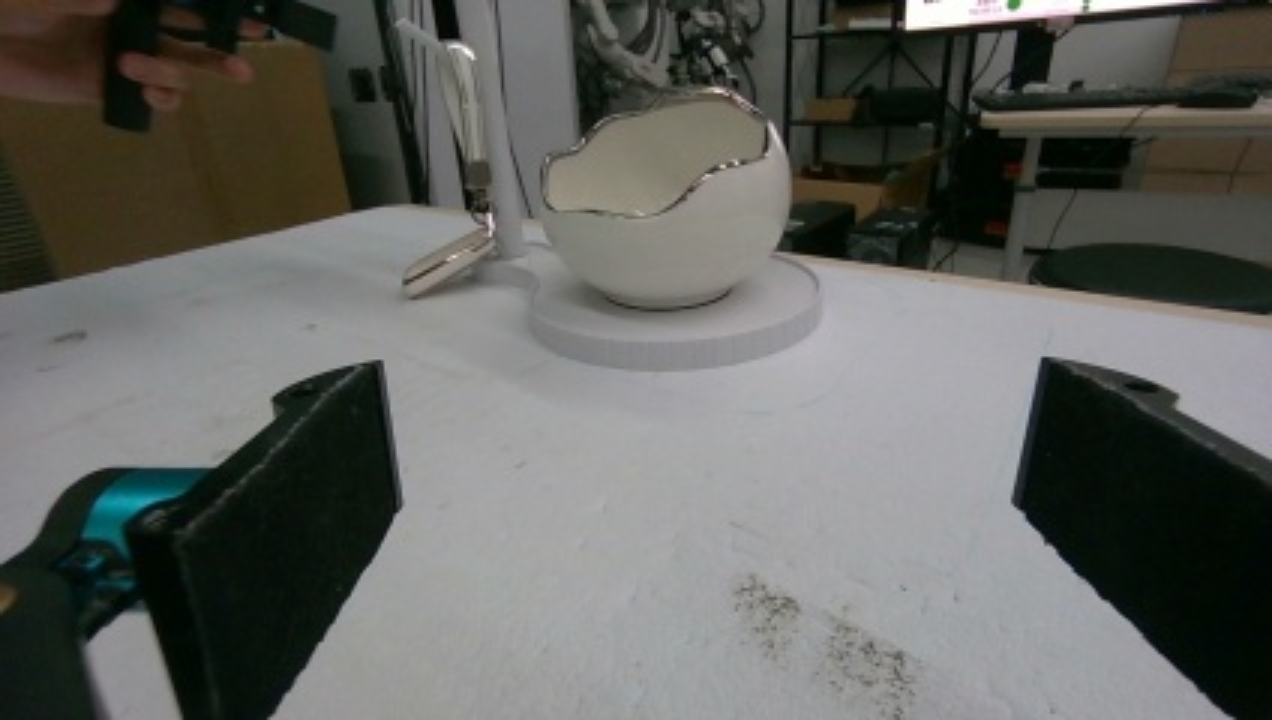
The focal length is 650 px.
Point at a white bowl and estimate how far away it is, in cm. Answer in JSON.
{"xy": [661, 244], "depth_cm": 30.3}
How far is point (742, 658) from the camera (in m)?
0.160
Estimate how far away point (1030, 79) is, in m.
1.466
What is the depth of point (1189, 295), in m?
0.830
